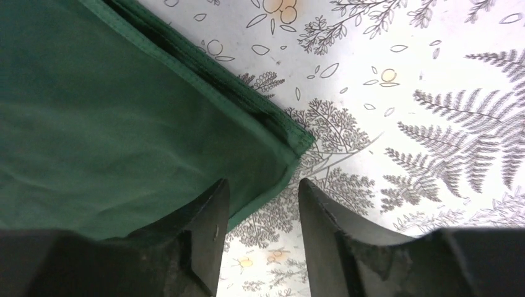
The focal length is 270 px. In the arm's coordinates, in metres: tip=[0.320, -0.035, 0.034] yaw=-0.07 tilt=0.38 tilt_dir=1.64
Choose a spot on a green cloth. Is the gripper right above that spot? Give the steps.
Green cloth: at (134, 123)
Going straight down, the gripper lands at: (266, 160)
Offset right in the image ≈ -0.081 m
Offset up in the image ≈ 0.024 m
Image right, in the arm's axes = (cos(yaw), sin(yaw)) = (cos(-0.07), sin(-0.07)) = (0.998, -0.070)
Image up, in the arm's axes = (-sin(yaw), cos(yaw)) = (0.070, 0.998)
Move = offset right × image right + offset up × image up = -0.081 × (0.998, -0.070) + 0.024 × (0.070, 0.998) = (-0.079, 0.030) m
Goal = tip + move = (0.320, -0.035) + (-0.079, 0.030) = (0.241, -0.005) m
Length of the move = √((-0.079)² + 0.030²) = 0.085 m
Lined up (within 0.02 m)? 0.085 ≥ 0.02, so no
